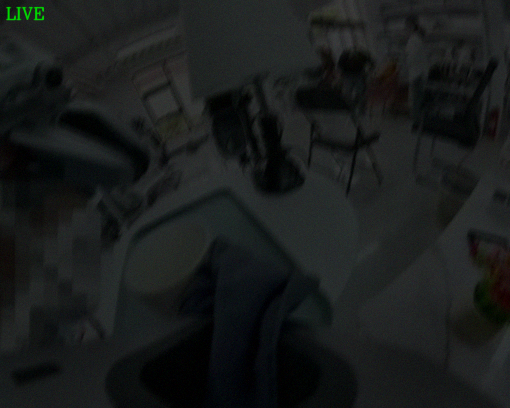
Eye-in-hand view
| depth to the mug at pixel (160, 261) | 0.13 m |
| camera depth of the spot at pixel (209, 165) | 3.02 m |
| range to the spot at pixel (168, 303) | 0.11 m |
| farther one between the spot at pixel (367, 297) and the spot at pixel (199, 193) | The spot at pixel (367, 297) |
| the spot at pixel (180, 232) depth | 0.15 m |
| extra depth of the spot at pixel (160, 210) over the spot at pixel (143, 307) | 0.22 m |
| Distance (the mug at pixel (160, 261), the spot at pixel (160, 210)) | 0.33 m |
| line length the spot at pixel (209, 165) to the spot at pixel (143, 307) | 3.01 m |
